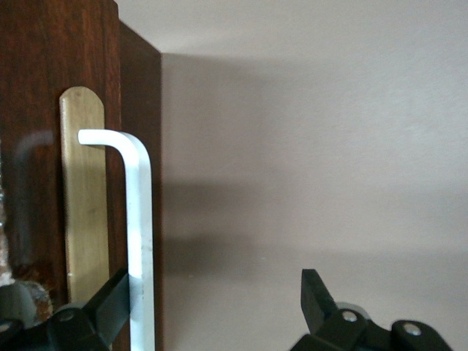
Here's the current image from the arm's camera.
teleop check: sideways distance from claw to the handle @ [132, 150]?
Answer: 3.8 centimeters to the left, more or less.
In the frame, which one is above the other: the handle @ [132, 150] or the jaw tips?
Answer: The handle @ [132, 150] appears above the jaw tips in the frame.
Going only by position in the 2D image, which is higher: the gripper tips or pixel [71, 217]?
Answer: In the 2D image, pixel [71, 217] appears higher than the gripper tips.
